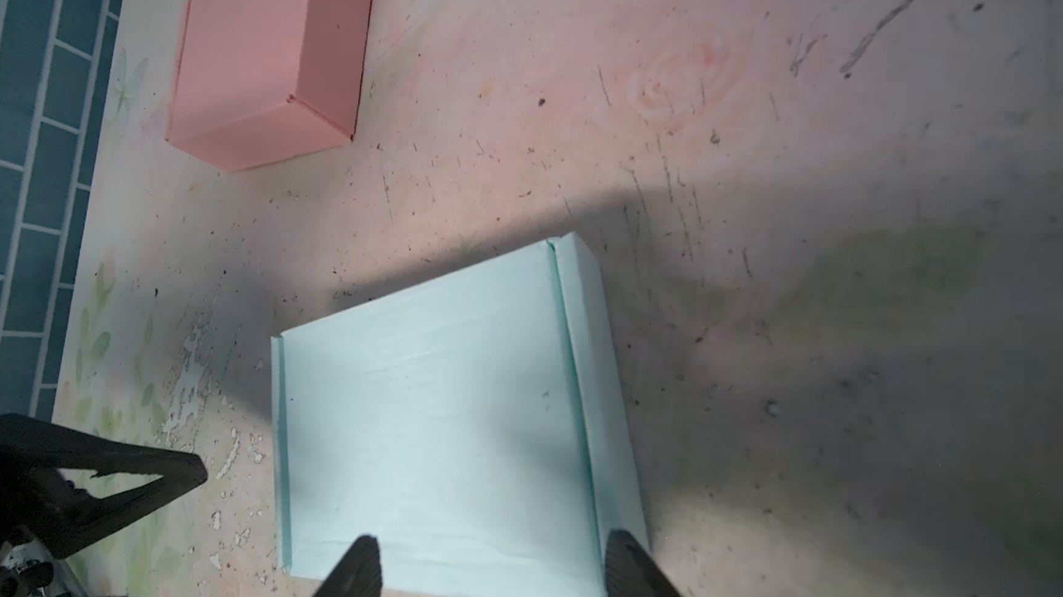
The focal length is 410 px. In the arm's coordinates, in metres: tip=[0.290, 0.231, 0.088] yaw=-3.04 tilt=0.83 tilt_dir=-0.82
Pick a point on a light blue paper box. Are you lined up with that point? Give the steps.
Light blue paper box: at (449, 419)
Where the gripper would land if lowered vertically: (545, 517)
Gap right in the image ~ -0.035 m
Gap up in the image ~ 0.025 m
Image right, in the arm's axes = (cos(yaw), sin(yaw)) = (cos(-3.04), sin(-3.04)) = (-0.995, -0.101)
Image up, in the arm's axes = (-sin(yaw), cos(yaw)) = (0.101, -0.995)
Move = gap right * image right + gap up * image up = -0.035 * (-0.995, -0.101) + 0.025 * (0.101, -0.995) = (0.037, -0.021) m
Goal = tip + move = (0.290, 0.231) + (0.037, -0.021) = (0.327, 0.210) m
Distance to move = sqrt(0.037**2 + (-0.021)**2) = 0.043 m
Lined up (within 0.02 m)? 0.043 >= 0.02, so no
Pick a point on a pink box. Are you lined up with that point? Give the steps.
Pink box: at (270, 50)
Where the gripper would land if lowered vertically: (545, 517)
Gap right in the image ~ -0.157 m
Gap up in the image ~ 0.211 m
Image right, in the arm's axes = (cos(yaw), sin(yaw)) = (cos(-3.04), sin(-3.04)) = (-0.995, -0.101)
Image up, in the arm's axes = (-sin(yaw), cos(yaw)) = (0.101, -0.995)
Move = gap right * image right + gap up * image up = -0.157 * (-0.995, -0.101) + 0.211 * (0.101, -0.995) = (0.178, -0.194) m
Goal = tip + move = (0.290, 0.231) + (0.178, -0.194) = (0.468, 0.037) m
Distance to move = sqrt(0.178**2 + (-0.194)**2) = 0.263 m
Lined up (within 0.02 m)? 0.263 >= 0.02, so no
